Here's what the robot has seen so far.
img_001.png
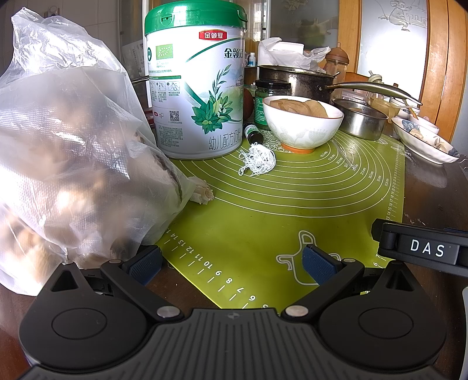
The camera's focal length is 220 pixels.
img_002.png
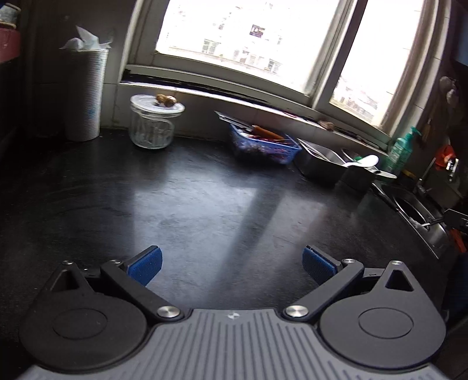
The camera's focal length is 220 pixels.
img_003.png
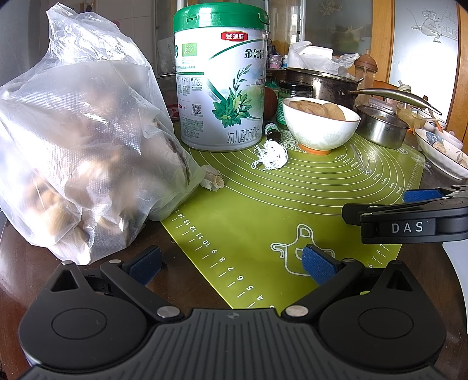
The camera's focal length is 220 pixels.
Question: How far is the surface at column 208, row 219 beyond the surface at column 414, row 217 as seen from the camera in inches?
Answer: 3.3

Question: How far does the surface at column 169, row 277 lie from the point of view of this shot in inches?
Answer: 5.6

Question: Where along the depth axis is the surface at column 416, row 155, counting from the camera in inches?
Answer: 13.2

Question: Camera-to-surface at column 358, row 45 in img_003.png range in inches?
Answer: 39.6

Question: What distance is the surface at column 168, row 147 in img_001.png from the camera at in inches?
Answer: 10.7

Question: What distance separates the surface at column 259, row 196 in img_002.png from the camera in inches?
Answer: 15.9

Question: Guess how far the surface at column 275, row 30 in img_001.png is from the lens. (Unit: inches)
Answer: 46.4

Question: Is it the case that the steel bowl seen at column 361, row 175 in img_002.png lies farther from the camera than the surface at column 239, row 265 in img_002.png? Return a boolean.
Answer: True

